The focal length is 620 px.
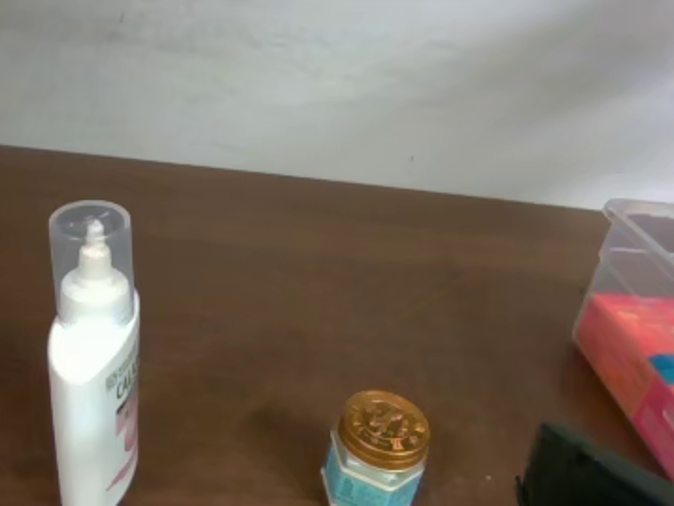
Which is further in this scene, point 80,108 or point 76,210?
point 80,108

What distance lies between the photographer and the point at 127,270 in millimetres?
222

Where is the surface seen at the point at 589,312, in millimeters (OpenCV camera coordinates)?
(162, 39, 431)

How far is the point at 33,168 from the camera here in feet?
1.794

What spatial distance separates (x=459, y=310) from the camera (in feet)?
1.538

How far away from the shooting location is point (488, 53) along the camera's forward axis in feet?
1.942

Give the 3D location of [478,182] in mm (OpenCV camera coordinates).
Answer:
(141, -73, 660)

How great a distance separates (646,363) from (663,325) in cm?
4.0

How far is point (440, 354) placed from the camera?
1.372 ft

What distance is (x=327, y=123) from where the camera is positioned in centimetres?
61.2

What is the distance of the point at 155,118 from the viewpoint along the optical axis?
1.943 feet

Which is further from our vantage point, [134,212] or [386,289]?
[134,212]

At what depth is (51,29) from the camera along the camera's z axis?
1.777 ft

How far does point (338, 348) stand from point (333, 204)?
0.705ft

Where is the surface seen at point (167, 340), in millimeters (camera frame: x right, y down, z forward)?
(-107, 55, 374)

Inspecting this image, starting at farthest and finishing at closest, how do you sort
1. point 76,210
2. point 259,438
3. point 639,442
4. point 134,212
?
point 134,212 → point 639,442 → point 259,438 → point 76,210

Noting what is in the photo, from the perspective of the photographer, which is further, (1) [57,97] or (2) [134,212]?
(1) [57,97]

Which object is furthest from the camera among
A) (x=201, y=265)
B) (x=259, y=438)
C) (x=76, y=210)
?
(x=201, y=265)

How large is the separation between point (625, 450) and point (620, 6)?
0.398m

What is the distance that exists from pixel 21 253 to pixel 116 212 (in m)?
0.254

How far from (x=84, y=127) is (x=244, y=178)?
173mm

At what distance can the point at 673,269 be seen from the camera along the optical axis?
36.5 cm
